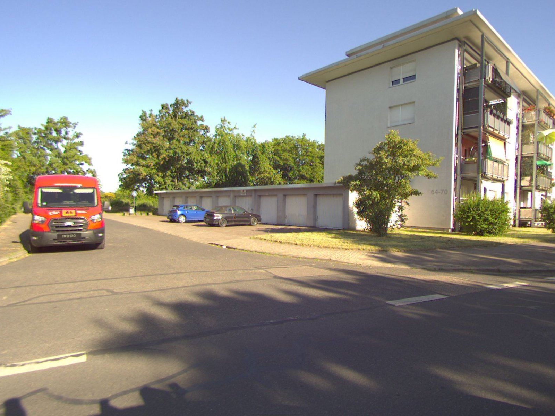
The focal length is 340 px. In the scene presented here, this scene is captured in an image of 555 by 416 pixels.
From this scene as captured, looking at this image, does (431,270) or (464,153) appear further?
(464,153)

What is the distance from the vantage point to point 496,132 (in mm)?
22619

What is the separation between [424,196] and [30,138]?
41.7 meters

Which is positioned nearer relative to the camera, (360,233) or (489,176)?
(360,233)

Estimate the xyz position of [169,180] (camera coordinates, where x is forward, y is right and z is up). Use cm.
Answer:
(4322, -1365, 329)

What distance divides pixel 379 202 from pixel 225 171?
27698 millimetres

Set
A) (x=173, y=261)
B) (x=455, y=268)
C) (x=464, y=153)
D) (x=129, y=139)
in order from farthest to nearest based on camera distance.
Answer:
1. (x=129, y=139)
2. (x=464, y=153)
3. (x=455, y=268)
4. (x=173, y=261)

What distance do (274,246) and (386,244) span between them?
3968 mm

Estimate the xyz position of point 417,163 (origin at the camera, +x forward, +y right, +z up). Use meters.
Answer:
(13.96, 5.71, 1.74)

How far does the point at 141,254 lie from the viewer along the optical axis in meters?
9.41

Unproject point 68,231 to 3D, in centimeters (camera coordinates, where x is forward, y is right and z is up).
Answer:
(1012, -620, -65)

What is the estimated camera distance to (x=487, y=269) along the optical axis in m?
9.22

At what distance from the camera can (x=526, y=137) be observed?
29926mm

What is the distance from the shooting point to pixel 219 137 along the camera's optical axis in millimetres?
41582

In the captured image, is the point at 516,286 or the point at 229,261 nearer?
the point at 516,286

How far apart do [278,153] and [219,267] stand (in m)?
52.4

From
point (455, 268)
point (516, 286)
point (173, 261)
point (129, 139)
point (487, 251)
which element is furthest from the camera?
point (129, 139)

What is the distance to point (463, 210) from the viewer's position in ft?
58.5

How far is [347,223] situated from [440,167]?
24.5 feet

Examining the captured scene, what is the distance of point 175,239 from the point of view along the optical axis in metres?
13.9

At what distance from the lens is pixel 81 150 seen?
41.9m

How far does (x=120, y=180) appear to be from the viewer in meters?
47.3

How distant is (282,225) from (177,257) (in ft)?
42.1
